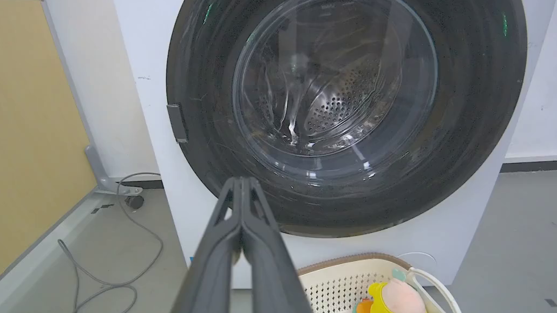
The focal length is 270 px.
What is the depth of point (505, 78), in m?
0.331
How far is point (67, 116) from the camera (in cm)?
95.2
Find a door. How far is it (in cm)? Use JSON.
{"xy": [477, 111], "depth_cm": 36.3}
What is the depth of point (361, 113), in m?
0.458
